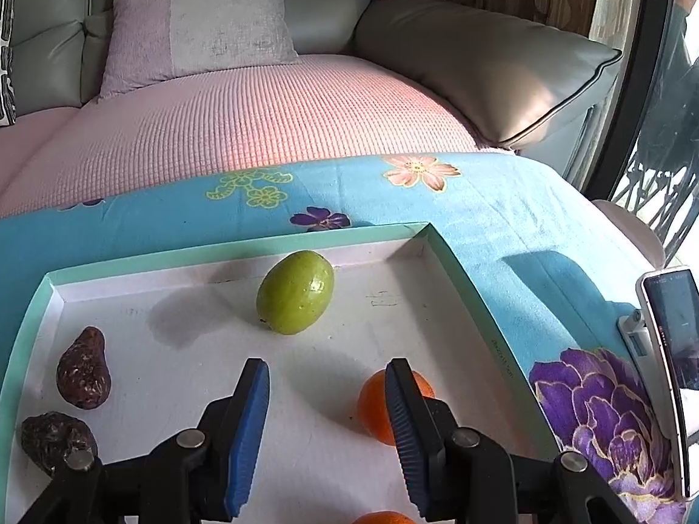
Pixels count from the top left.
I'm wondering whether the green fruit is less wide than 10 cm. yes
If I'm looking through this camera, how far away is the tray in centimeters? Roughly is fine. 18
